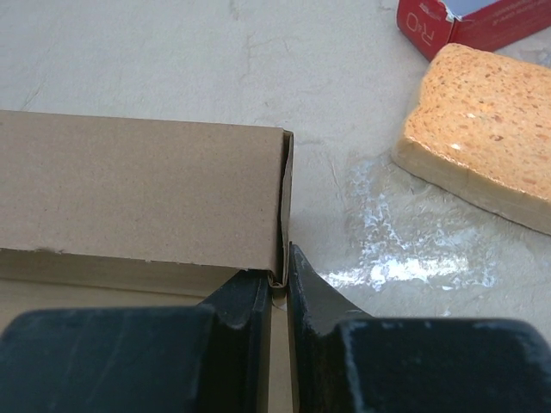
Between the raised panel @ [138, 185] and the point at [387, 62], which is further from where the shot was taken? The point at [387, 62] is the more distant one.
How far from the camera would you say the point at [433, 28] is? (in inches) I'd say 7.6 in.
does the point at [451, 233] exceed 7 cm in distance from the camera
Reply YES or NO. YES
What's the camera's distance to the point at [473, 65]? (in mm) It's 174 mm away.
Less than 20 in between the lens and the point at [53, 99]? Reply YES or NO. YES
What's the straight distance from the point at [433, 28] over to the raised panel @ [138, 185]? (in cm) Best guess: 18.7 cm.
